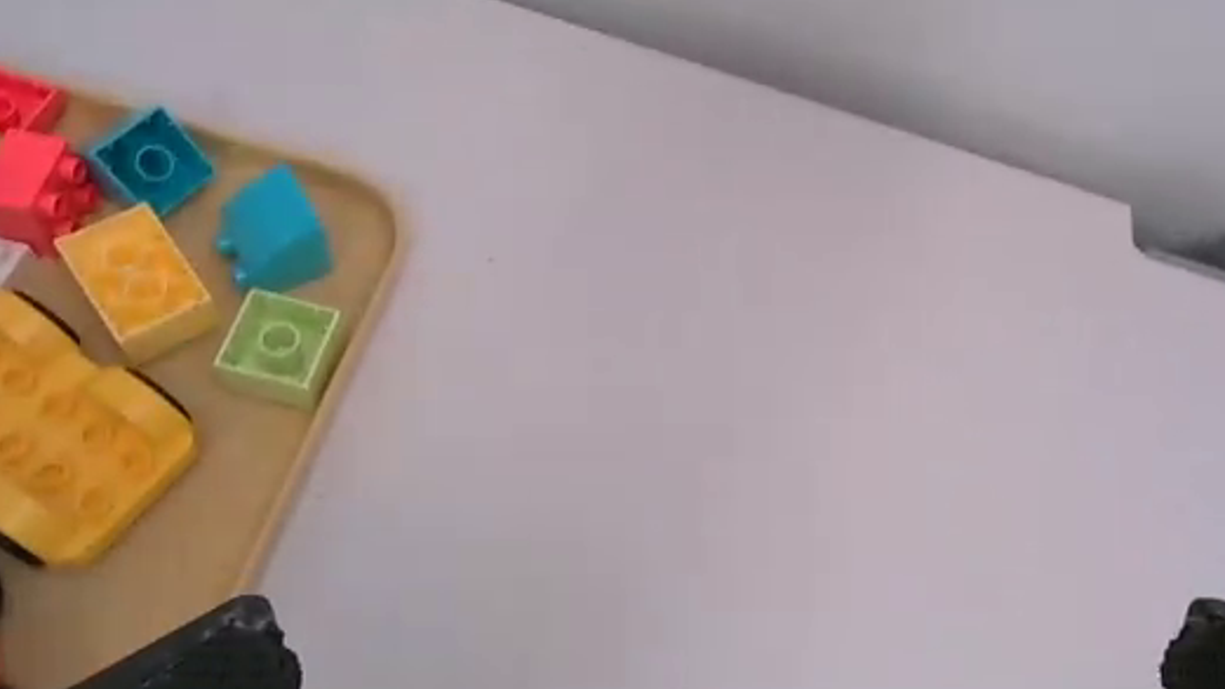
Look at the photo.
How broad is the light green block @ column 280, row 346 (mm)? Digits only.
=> 37
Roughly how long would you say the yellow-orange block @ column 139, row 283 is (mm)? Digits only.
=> 52
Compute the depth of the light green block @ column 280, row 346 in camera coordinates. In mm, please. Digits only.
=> 324
